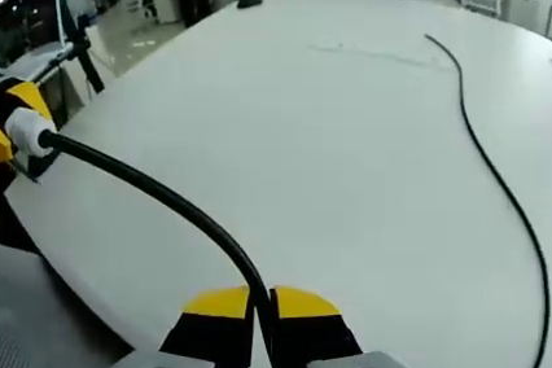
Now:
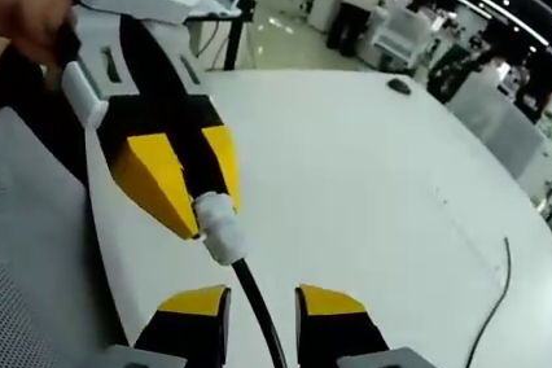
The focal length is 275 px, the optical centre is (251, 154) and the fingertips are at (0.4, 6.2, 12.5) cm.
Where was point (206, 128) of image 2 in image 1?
[11, 88]
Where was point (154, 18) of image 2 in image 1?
out of view
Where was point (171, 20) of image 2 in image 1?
out of view
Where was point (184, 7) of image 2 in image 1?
out of view
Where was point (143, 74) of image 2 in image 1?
out of view
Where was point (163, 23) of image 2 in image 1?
out of view
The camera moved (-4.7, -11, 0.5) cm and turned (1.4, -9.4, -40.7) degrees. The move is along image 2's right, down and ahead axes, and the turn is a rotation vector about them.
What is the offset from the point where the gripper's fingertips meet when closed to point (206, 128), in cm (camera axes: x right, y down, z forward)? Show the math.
In image 1: (11, 88)
Lens distortion: too large to triangulate
Depth by eye: about 13.3 cm
Right of the camera = (x - centre x) * depth / focal length = (206 - 251) * 13.3 / 275 = -2.2 cm
Down from the camera = (y - centre y) * depth / focal length = (128 - 154) * 13.3 / 275 = -1.3 cm
Offset = (right, down, depth) - fingertips = (-2.2, -1.3, 13.3) - (0.4, 6.2, 12.5) = (-2.6, -7.5, 0.8) cm
Between the fingers? no
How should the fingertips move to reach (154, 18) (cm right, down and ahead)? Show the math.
In image 1: out of view, so can't triangulate
Depth by eye: about 14.2 cm
Right of the camera: about -5.8 cm
Down from the camera: about -8.1 cm
Offset = (right, down, depth) - fingertips = (-5.8, -8.1, 14.2) - (0.4, 6.2, 12.5) = (-6.2, -14.3, 1.7) cm
Between the fingers? no
